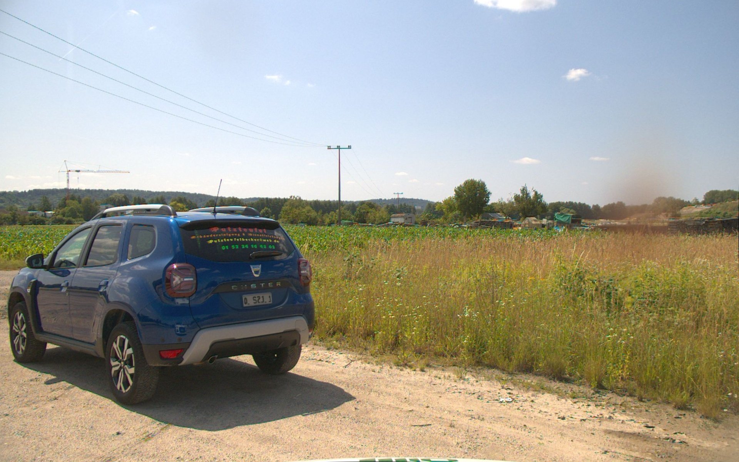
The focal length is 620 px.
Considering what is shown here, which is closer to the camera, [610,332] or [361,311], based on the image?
[610,332]

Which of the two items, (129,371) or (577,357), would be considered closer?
(129,371)

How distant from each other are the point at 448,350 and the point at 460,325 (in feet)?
1.14

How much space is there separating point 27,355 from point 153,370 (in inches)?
109

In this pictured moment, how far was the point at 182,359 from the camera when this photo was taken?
5101 mm

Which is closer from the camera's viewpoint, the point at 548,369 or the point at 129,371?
the point at 129,371

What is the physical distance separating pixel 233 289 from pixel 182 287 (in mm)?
454

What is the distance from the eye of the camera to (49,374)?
6564 millimetres

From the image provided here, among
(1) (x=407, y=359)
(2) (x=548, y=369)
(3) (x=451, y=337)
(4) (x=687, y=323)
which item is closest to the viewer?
(4) (x=687, y=323)

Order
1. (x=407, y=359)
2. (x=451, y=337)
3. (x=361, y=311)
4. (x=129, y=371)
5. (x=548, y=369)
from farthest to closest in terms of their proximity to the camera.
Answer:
(x=361, y=311) > (x=451, y=337) > (x=407, y=359) > (x=548, y=369) > (x=129, y=371)

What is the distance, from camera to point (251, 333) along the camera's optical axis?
17.6 feet

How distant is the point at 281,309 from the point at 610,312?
4.00 meters

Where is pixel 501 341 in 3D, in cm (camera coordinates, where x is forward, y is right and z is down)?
(698, 141, 122)

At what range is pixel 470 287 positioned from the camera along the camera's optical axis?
26.1 ft

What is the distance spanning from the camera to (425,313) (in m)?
8.00

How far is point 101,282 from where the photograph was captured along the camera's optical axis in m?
5.76

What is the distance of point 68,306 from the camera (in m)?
6.24

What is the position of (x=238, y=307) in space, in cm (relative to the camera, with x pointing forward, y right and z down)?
(541, -119, 66)

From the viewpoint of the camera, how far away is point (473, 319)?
7.50 meters

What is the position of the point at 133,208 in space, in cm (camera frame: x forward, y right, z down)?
(599, -233, -17)

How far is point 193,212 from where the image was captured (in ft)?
20.3

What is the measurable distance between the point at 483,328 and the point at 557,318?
2.82ft

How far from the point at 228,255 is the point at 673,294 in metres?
5.46
